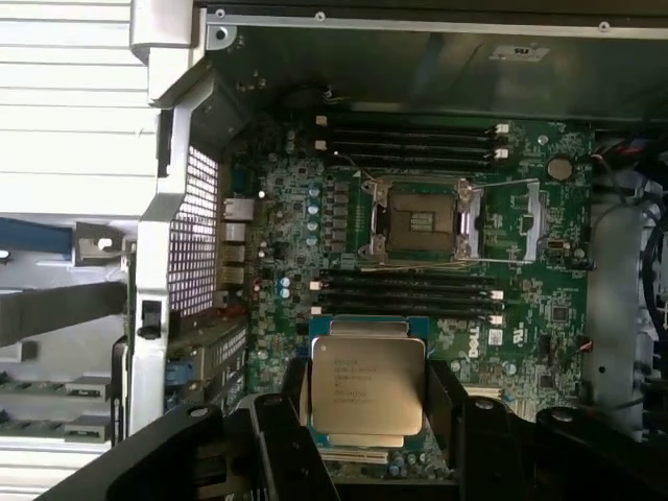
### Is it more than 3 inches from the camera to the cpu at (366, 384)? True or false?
true

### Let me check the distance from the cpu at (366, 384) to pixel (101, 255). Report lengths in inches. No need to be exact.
13 inches

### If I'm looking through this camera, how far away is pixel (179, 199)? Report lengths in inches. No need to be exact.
9 inches

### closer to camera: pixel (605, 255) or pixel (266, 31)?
pixel (266, 31)

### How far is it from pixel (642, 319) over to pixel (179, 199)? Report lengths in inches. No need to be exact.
15 inches

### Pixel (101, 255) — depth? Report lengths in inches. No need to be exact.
14 inches

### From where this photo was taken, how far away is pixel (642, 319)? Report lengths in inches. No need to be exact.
14 inches

